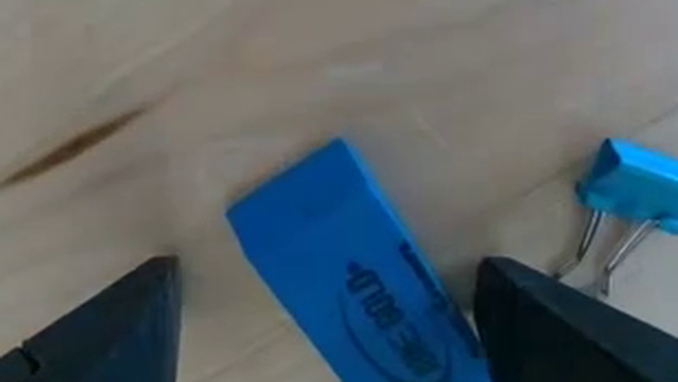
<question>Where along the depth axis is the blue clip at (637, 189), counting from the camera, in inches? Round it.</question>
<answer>About 4 in</answer>
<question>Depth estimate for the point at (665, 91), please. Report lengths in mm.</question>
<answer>About 105 mm</answer>
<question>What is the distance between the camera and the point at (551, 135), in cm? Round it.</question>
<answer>About 11 cm</answer>
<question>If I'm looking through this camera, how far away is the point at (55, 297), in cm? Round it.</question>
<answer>About 11 cm</answer>
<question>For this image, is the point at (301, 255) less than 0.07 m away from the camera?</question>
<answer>No</answer>
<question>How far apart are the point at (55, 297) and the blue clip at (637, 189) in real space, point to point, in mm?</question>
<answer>About 88 mm</answer>
